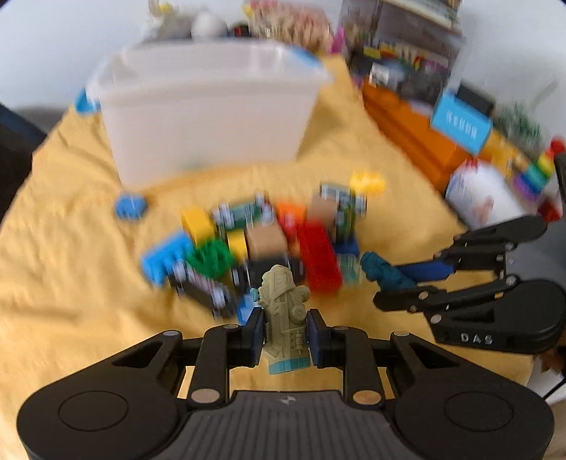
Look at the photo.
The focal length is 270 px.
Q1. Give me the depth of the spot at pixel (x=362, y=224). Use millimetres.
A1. That's 293 millimetres.

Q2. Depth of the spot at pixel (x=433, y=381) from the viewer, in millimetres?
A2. Approximately 57 millimetres.

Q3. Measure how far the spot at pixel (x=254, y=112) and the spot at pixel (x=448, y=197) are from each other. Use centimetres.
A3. ~33.4 centimetres

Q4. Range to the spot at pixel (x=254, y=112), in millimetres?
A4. I'd say 271 millimetres.

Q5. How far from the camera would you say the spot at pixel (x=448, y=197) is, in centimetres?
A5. 39.4 centimetres, roughly.

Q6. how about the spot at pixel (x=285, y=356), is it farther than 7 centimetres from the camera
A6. yep

